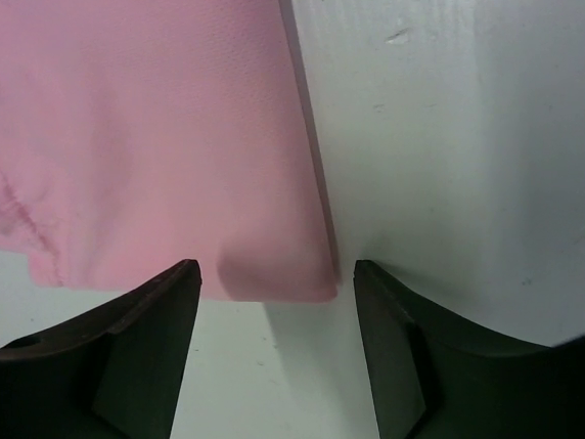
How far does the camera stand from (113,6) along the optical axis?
0.474 feet

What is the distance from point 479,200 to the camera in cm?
12.0

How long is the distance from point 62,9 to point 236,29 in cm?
7.7

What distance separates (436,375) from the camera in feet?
0.22

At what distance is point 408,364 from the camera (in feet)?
0.27

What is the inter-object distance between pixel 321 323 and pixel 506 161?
9.7 centimetres

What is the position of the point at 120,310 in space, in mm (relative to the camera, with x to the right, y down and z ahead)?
(-41, 22, 94)

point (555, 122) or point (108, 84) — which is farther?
point (108, 84)

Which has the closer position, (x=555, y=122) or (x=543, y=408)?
(x=543, y=408)

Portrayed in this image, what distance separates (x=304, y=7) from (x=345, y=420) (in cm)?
17.5

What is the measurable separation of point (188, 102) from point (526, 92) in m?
0.11

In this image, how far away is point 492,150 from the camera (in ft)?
0.37

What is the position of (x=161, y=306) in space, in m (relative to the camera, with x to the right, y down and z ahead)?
(-0.035, 0.023, 0.106)

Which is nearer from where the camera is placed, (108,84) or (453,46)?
(453,46)

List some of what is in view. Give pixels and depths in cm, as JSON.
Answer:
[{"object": "pink t-shirt", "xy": [145, 128], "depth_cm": 16.4}]

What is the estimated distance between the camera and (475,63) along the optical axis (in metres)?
0.11

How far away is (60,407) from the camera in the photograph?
61 millimetres

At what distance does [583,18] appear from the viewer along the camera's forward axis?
9.3 centimetres
